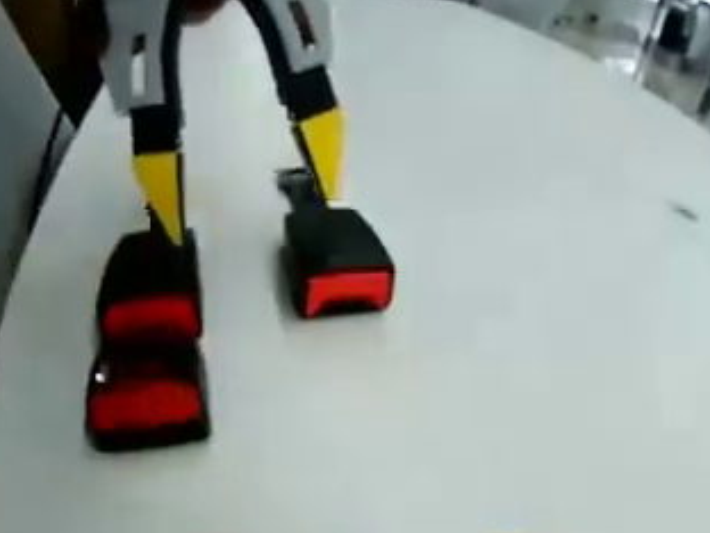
Seen from the camera, of point (233,178) and point (606,7) the further one is point (606,7).
The range from the camera to point (367,345) is twenty-four centimetres.
Point (117,60) appears at a camera distance of eighteen centimetres.
In the depth comparison of point (374,315) and point (677,53), the closer one is point (374,315).
The depth of point (394,37) is eighty-six centimetres.
In the real scene, point (606,7) and point (233,178) are separated by five hundred nine centimetres, point to point.
